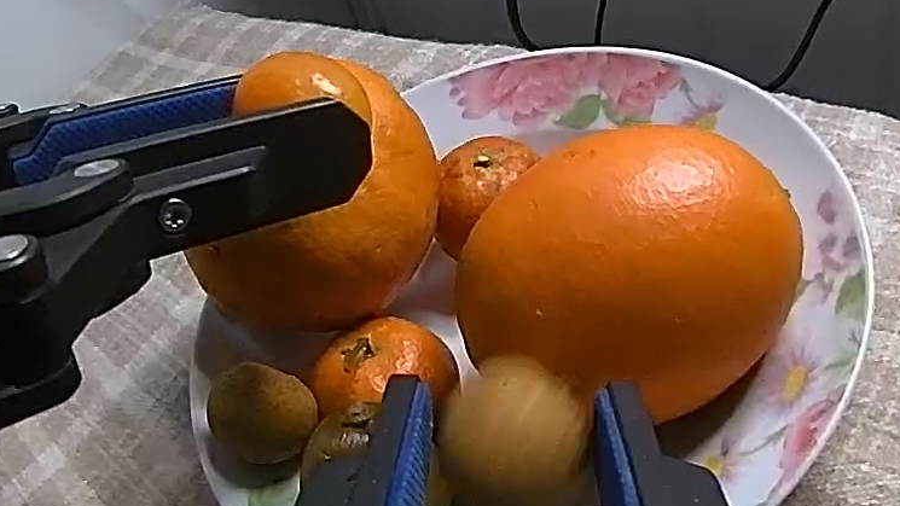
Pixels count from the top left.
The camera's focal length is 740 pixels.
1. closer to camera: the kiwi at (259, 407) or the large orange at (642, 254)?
The large orange is closest.
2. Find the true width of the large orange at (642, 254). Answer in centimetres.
Roughly 6.5 centimetres.
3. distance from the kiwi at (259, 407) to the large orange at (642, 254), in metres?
Roughly 0.092 metres.
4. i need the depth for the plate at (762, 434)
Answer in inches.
The camera is 5.5 inches from the plate at (762, 434).
